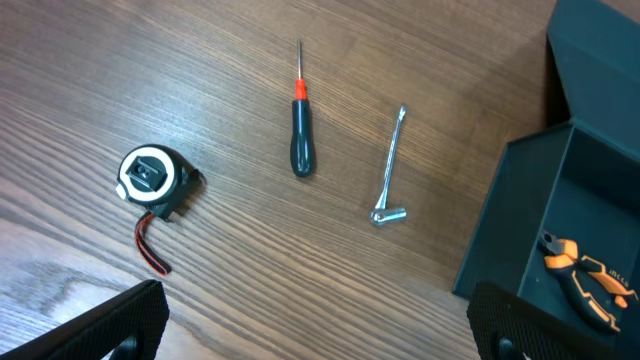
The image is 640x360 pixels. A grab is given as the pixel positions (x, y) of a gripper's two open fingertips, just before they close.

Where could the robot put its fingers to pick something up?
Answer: [[141, 221], [182, 141]]

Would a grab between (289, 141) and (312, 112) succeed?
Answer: No

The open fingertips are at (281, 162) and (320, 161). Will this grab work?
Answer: Yes

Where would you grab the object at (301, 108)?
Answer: [[281, 125], [320, 127]]

